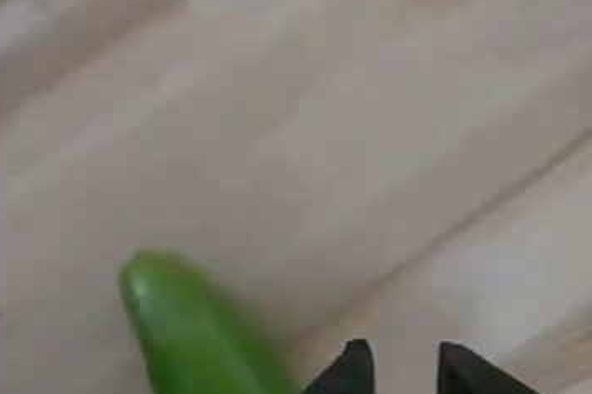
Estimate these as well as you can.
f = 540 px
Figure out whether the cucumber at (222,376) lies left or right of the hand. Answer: To grasp the cucumber at (222,376), the jaws have to slide left.
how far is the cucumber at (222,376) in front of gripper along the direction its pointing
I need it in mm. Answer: Along the tool axis, the cucumber at (222,376) sits beyond the tool tip by 65 millimeters.
